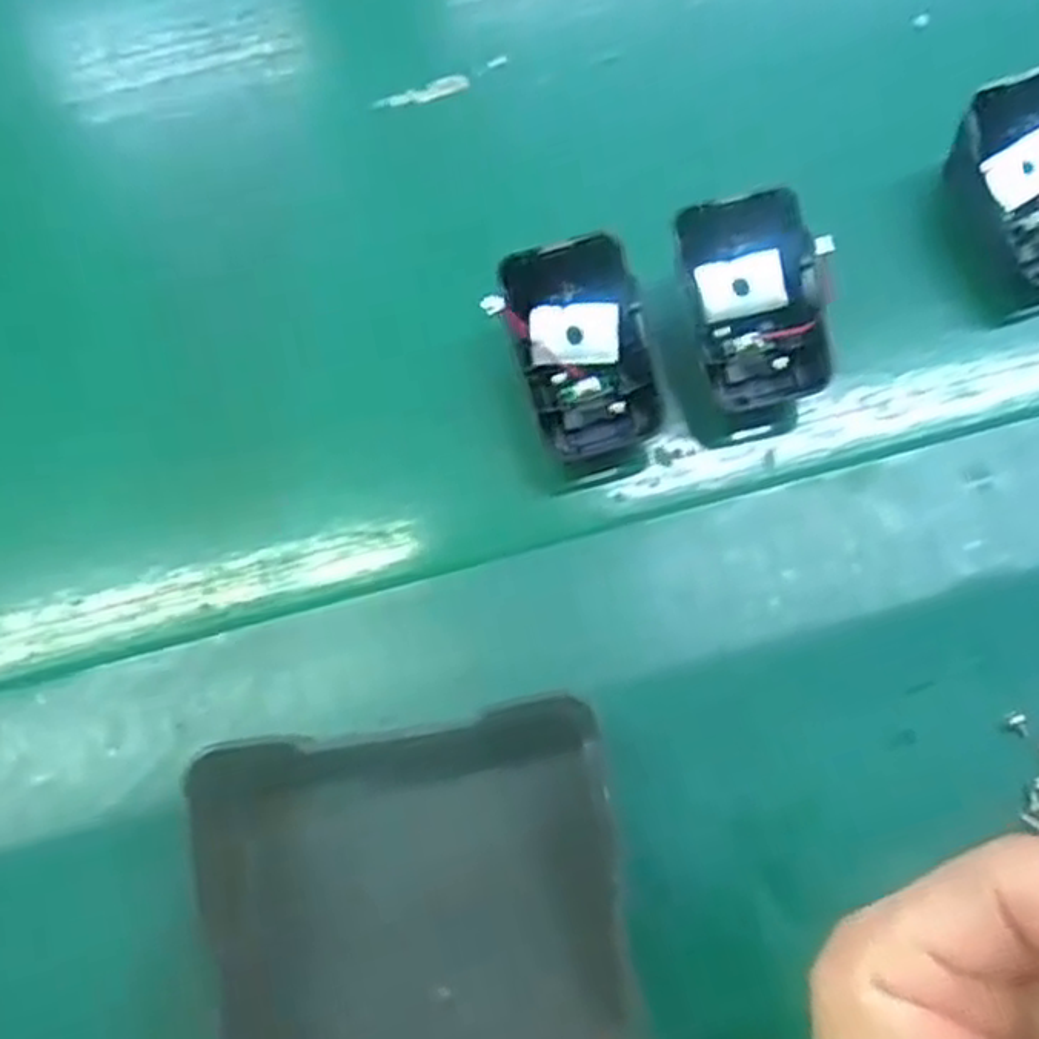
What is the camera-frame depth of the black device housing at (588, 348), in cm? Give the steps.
Edge pixels: (556, 244), (606, 457)
Actual size across the line of sight ≈ 7.3 cm
Size in pixels = √((606 − 556)² + (457 − 244)²) = 219 px
Focal length ≈ 1010 px
Distance = focal length × actual size / size in pixels = 1010 × 7.3 / 219 = 33.7 cm
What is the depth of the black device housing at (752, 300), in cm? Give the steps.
Edge pixels: (739, 196), (788, 401)
Actual size across the line of sight ≈ 7.1 cm
Size in pixels = √((788 − 739)² + (401 − 196)²) = 211 px
Distance = focal length × actual size / size in pixels = 1010 × 7.1 / 211 = 34.0 cm
